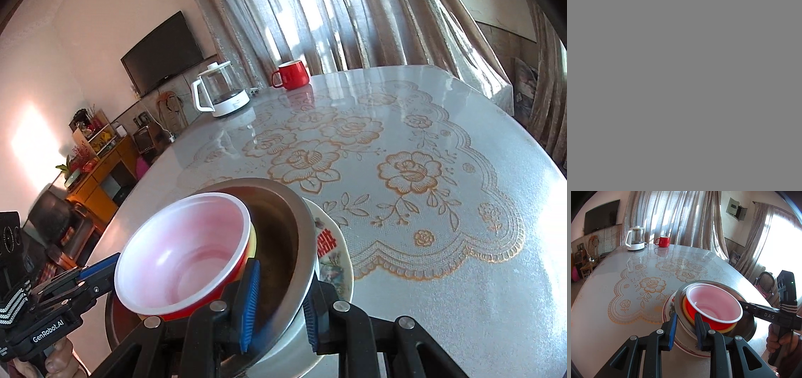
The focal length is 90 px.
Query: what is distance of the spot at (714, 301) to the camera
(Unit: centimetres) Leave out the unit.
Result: 19.8
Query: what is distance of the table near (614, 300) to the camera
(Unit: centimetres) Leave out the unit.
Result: 19.5
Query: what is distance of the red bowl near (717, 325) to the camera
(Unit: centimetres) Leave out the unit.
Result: 11.5
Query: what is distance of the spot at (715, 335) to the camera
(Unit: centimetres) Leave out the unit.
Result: 6.9
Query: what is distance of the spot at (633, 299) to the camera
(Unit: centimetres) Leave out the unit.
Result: 22.0
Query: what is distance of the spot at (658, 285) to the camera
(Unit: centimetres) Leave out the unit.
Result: 28.7
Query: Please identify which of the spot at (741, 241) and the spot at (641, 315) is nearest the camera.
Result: spot at (641, 315)
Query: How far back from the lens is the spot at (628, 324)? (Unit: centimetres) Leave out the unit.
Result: 16.4
